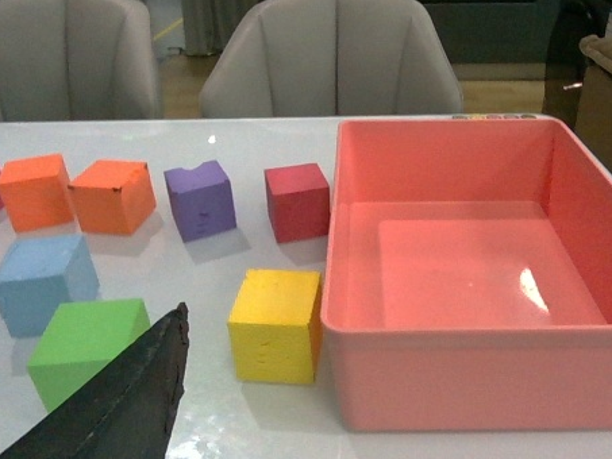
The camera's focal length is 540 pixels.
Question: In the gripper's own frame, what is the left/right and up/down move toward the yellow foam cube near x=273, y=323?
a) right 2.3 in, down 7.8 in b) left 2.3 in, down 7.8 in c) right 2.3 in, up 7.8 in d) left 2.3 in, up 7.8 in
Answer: b)

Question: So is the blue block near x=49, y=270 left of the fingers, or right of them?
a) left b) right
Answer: a)

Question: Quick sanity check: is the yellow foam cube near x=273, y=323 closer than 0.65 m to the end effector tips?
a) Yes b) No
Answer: a)

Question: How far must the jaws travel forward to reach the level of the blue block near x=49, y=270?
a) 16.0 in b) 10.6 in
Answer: b)

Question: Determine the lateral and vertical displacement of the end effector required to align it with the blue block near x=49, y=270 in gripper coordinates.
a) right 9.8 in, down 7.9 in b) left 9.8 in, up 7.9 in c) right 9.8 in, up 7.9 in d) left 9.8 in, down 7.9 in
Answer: d)

